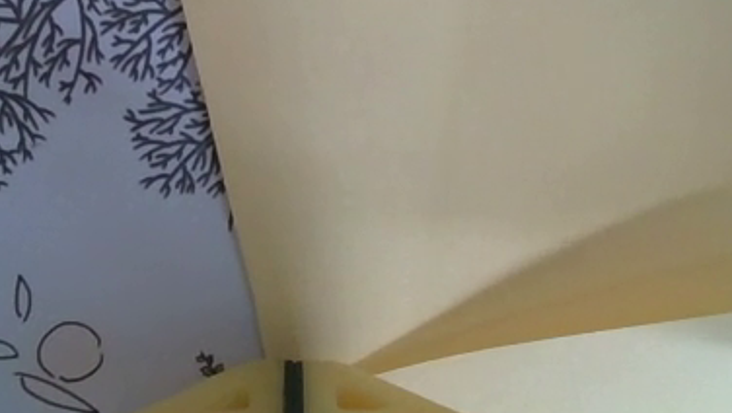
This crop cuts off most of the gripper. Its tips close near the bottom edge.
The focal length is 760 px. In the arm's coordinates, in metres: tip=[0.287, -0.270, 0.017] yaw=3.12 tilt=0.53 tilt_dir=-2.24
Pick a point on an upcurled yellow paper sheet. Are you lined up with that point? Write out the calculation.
Upcurled yellow paper sheet: pixel (534, 80)
Where the gripper would land: (287, 390)
Gap right in the image ≈ 0.035 m
Gap up in the image ≈ 0.039 m
Image right, in the arm's axes = (cos(yaw), sin(yaw)) = (cos(3.12), sin(3.12)) = (-1.000, 0.022)
Image up, in the arm's axes = (-sin(yaw), cos(yaw)) = (-0.022, -1.000)
Move = gap right × image right + gap up × image up = 0.035 × (-1.000, 0.022) + 0.039 × (-0.022, -1.000) = (-0.036, -0.038) m
Target = tip + move = (0.287, -0.270) + (-0.036, -0.038) = (0.251, -0.308) m
Distance to move = √((-0.036)² + (-0.038)²) = 0.052 m
Lined up (within 0.02 m)? 0.052 ≥ 0.02, so no
